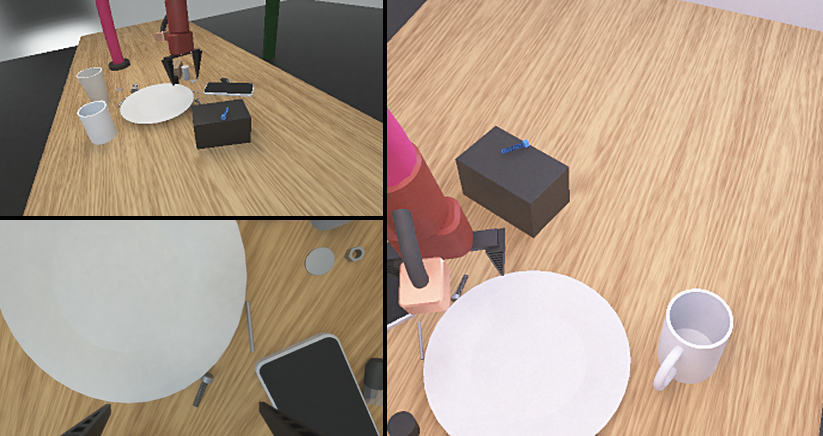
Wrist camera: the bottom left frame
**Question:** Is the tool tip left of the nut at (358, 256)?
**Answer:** Yes

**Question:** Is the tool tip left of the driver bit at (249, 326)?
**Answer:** Yes

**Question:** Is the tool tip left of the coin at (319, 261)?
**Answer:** Yes

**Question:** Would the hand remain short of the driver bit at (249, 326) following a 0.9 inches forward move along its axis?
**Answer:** Yes

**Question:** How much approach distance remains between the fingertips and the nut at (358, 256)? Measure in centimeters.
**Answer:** 4.2 centimeters

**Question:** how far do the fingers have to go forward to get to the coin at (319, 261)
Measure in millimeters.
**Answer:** 46 millimeters

